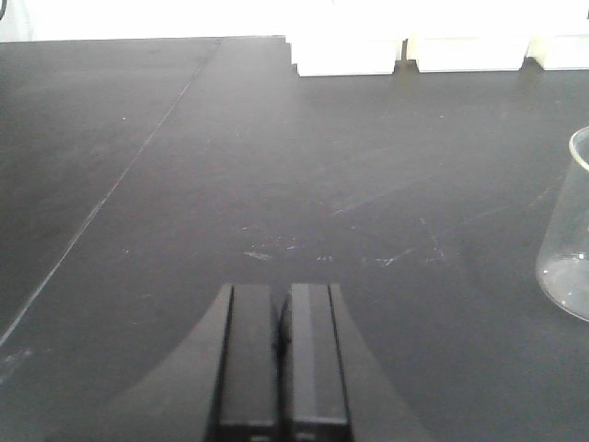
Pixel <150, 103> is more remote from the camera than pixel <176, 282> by twenty-seven centimetres.
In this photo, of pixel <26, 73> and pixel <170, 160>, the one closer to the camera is pixel <170, 160>.
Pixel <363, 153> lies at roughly forty-three centimetres from the camera.
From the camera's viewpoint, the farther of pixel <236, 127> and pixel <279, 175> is pixel <236, 127>.
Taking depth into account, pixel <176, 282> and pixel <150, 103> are thirty-three centimetres apart.
